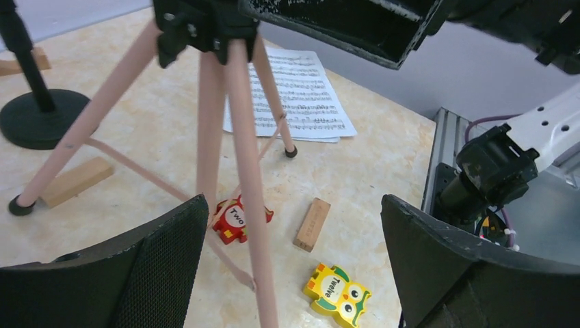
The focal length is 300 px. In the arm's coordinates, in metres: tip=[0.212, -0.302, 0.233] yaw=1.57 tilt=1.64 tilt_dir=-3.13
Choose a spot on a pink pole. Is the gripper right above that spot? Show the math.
Pink pole: pixel (107, 91)
Where the gripper would land: (272, 263)
Offset right in the picture ≈ -0.126 m
Offset up in the picture ≈ 0.083 m
Picture right, in the arm's axes = (cos(yaw), sin(yaw)) = (cos(1.57), sin(1.57)) = (0.001, 1.000)
Picture up, in the arm's axes = (-sin(yaw), cos(yaw)) = (-1.000, 0.001)
Move = offset right × picture right + offset up × picture up = -0.126 × (0.001, 1.000) + 0.083 × (-1.000, 0.001) = (-0.083, -0.126) m
Goal = tip + move = (0.212, -0.302) + (-0.083, -0.126) = (0.129, -0.428) m
Distance to move = √((-0.083)² + (-0.126)²) = 0.151 m
Lined up (within 0.02 m)? 0.151 ≥ 0.02, so no
